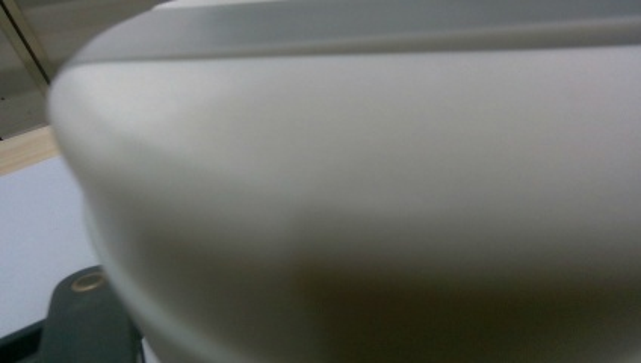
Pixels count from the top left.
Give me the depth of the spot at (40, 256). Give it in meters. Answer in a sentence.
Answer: Along the camera's viewing axis, the spot at (40, 256) is 0.155 meters out.
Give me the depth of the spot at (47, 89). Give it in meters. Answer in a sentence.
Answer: Along the camera's viewing axis, the spot at (47, 89) is 1.067 meters out.
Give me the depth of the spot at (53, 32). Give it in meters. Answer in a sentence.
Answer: Along the camera's viewing axis, the spot at (53, 32) is 1.020 meters out.
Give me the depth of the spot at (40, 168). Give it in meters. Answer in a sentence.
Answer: Along the camera's viewing axis, the spot at (40, 168) is 0.207 meters out.
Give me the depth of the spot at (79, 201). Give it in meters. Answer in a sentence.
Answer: Along the camera's viewing axis, the spot at (79, 201) is 0.184 meters out.
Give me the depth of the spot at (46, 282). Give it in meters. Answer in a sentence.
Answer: Along the camera's viewing axis, the spot at (46, 282) is 0.145 meters out.
